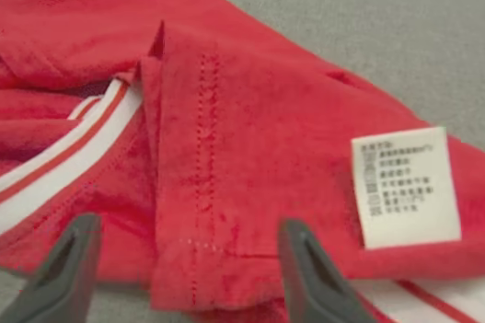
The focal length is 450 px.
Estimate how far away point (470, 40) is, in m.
0.249
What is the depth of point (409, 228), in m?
0.124
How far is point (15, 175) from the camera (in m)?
0.153
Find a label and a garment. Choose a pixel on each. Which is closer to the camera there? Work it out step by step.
Label: pixel (406, 186), depth: about 12.3 cm
Garment: pixel (123, 61), depth: about 19.5 cm
Compare the depths: 12.3 < 19.5
Answer: label
